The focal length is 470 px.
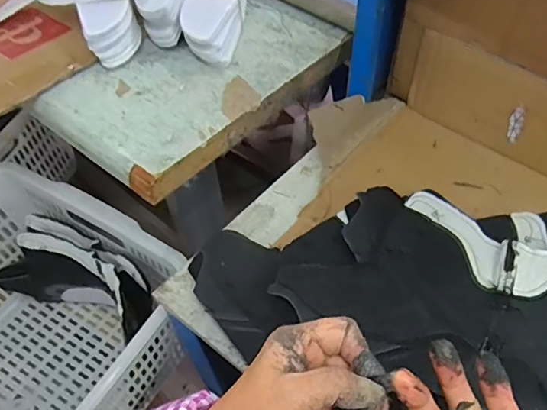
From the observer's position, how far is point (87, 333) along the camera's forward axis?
0.861 metres

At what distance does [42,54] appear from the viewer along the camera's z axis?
736 millimetres

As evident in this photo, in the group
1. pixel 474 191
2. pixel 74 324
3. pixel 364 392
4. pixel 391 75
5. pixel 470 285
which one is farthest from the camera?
pixel 74 324

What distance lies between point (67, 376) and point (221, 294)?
1.543ft

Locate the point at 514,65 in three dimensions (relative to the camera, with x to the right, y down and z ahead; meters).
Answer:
(0.292, -0.169, 0.557)

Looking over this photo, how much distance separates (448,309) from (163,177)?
360mm

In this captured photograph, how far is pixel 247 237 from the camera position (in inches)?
23.00

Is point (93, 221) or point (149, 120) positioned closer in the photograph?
point (149, 120)

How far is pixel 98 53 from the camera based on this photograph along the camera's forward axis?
2.291 feet

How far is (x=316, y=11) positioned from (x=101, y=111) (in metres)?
0.376

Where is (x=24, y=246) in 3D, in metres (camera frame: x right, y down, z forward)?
(-0.375, 0.066, 0.756)

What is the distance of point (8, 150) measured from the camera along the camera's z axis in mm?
887

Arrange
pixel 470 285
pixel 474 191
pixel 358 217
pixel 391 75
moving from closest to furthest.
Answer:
pixel 470 285, pixel 358 217, pixel 474 191, pixel 391 75

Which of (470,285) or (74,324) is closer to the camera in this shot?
(470,285)

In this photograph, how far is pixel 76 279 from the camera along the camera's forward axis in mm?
843

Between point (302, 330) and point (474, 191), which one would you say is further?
point (474, 191)

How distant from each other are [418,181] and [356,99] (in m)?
0.145

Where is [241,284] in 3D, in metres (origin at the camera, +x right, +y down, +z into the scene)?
(-0.032, 0.084, 0.498)

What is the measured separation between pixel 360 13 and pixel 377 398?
462mm

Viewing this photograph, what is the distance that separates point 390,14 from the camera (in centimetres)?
61.8

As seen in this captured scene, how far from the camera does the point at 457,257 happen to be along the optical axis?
456mm

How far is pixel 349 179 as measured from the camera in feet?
2.049

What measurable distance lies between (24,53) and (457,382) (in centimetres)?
74.6
